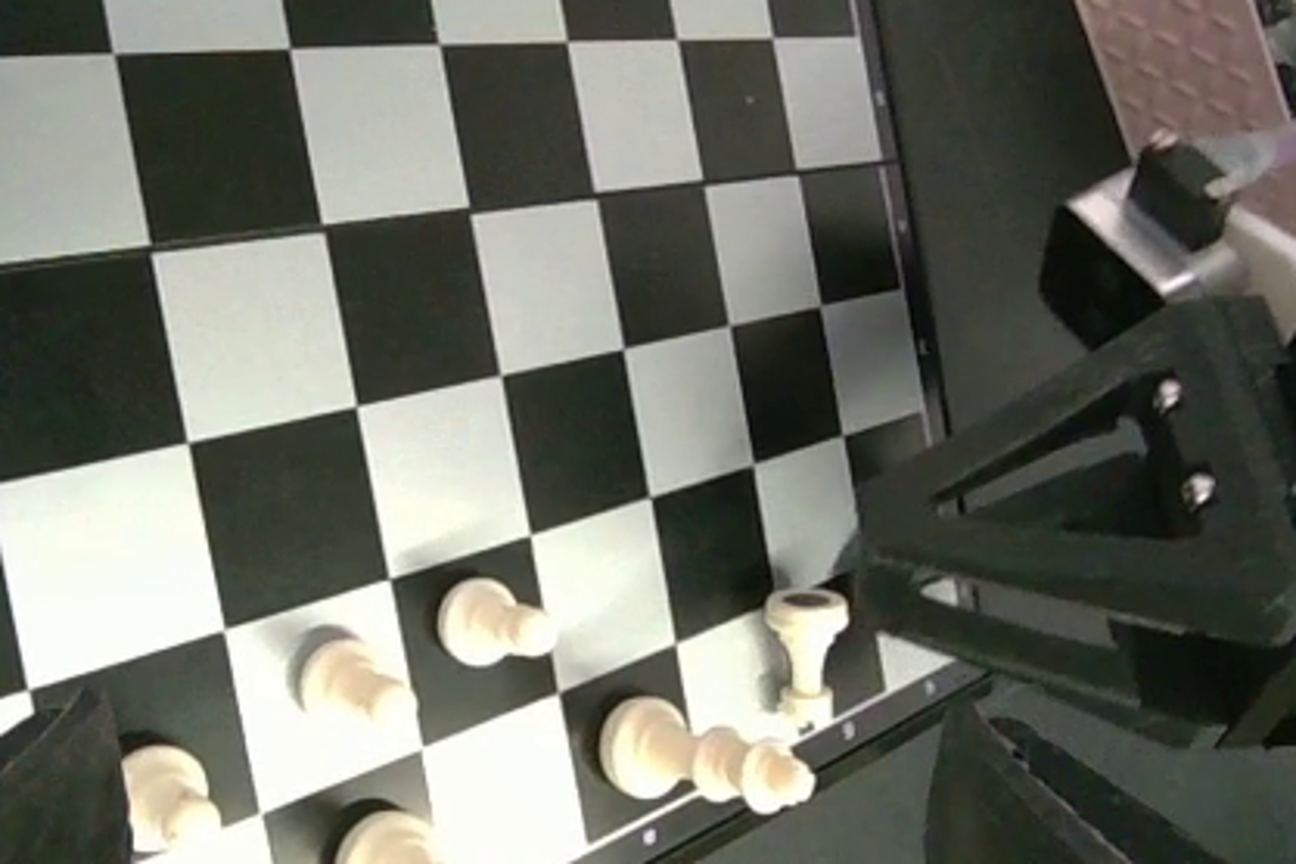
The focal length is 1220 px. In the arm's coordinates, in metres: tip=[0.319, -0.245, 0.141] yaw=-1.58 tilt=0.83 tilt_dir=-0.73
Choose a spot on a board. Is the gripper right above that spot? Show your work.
Board: pixel (212, 135)
Where the gripper would land: (101, 656)
Gap right in the image ≈ 0.013 m
Gap up in the image ≈ 0.086 m
Image right, in the arm's axes = (cos(yaw), sin(yaw)) = (cos(-1.58), sin(-1.58)) = (-0.009, -1.000)
Image up, in the arm's axes = (-sin(yaw), cos(yaw)) = (1.000, -0.009)
Move = gap right × image right + gap up × image up = 0.013 × (-0.009, -1.000) + 0.086 × (1.000, -0.009) = (0.086, -0.014) m
Goal = tip + move = (0.319, -0.245) + (0.086, -0.014) = (0.405, -0.259) m
Distance to move = √(0.086² + (-0.014)²) = 0.087 m
Lined up (within 0.02 m)? 0.087 ≥ 0.02, so no
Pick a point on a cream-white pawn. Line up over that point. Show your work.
Cream-white pawn: pixel (654, 753)
Where the gripper would land: (101, 656)
Gap right in the image ≈ 0.103 m
Gap up in the image ≈ -0.023 m
Image right, in the arm's axes = (cos(yaw), sin(yaw)) = (cos(-1.58), sin(-1.58)) = (-0.009, -1.000)
Image up, in the arm's axes = (-sin(yaw), cos(yaw)) = (1.000, -0.009)
Move = gap right × image right + gap up × image up = 0.103 × (-0.009, -1.000) + (-0.023) × (1.000, -0.009) = (-0.024, -0.103) m
Goal = tip + move = (0.319, -0.245) + (-0.024, -0.103) = (0.295, -0.348) m
Distance to move = √((-0.024)² + (-0.103)²) = 0.106 m
Lined up already (within 0.02 m)? 0.106 ≥ 0.02, so no
